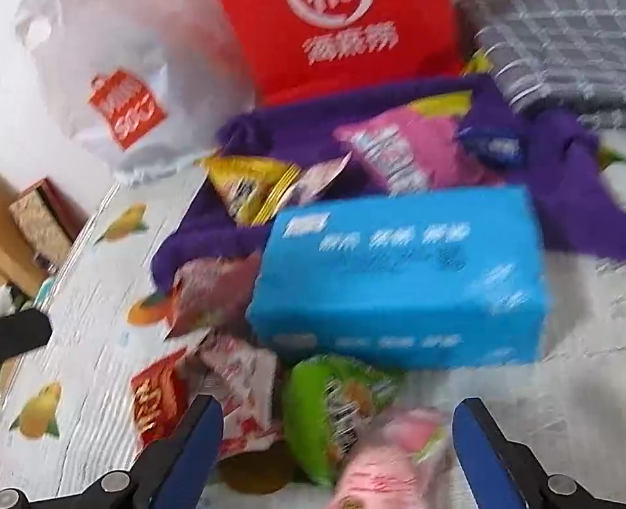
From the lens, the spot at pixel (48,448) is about 0.26 m away.
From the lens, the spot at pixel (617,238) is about 0.21 m away.
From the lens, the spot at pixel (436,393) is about 0.20 m away.
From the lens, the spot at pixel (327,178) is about 0.33 m away.
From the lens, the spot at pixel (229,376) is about 0.21 m away.
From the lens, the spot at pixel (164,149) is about 0.48 m away.
